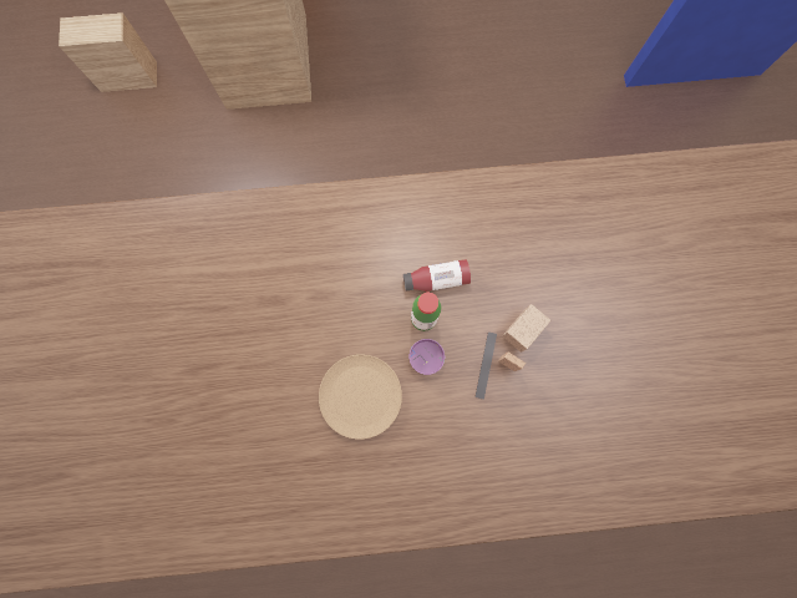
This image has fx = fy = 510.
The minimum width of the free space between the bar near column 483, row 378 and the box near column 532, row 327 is 9 millimetres.
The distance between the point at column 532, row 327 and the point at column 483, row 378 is 116 millimetres.
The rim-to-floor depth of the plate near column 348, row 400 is 8 millimetres.
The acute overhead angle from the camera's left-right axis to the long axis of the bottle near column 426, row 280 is 10°.
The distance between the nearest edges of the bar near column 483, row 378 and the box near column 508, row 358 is 11 millimetres.
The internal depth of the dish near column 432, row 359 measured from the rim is 17 millimetres.
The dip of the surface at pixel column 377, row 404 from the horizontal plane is 0°.
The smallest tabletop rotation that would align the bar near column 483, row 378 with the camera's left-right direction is 77°.
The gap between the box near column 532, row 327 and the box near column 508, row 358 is 23 millimetres.
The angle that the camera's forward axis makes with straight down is 13°.
